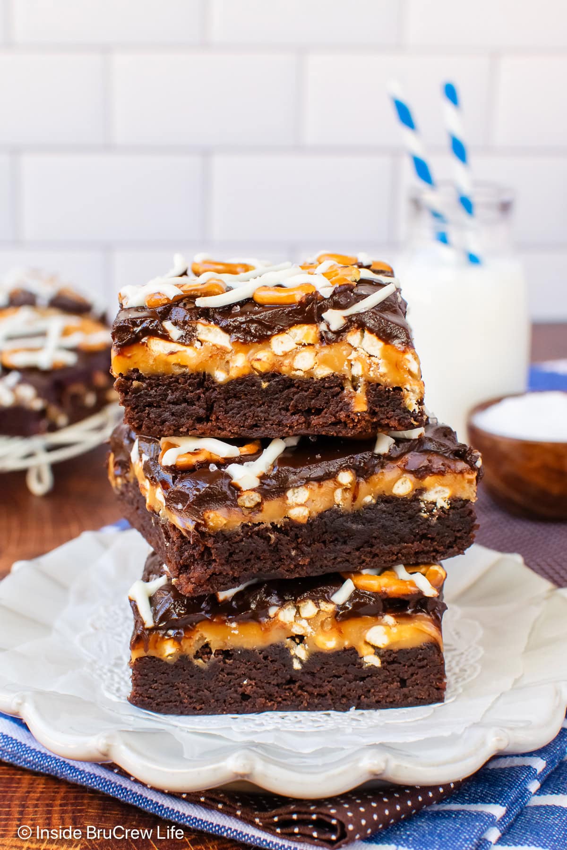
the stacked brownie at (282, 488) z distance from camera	315 millimetres
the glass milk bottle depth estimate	476 millimetres
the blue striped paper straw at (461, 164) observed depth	460 millimetres
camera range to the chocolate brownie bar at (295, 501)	317 millimetres
